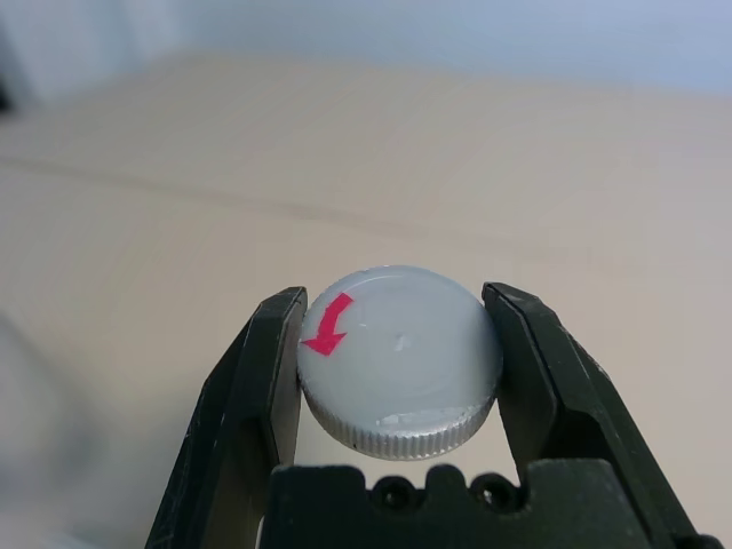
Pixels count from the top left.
Looking at this photo, what's the depth of the round grey cap seen at x=400, y=358, in cm? Just the number.
10.1
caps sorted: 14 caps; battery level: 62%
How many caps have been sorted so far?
14 caps
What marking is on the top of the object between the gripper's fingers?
A curved pinkish-red arrow
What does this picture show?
A black gripper holds a round grey cap with a ridged edge and a red arrow on top, above a blurry beige surface.
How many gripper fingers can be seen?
Two
I'm curious how wide the round grey cap seen at x=400, y=358 is. Measure in cm. Just the number.
4.6
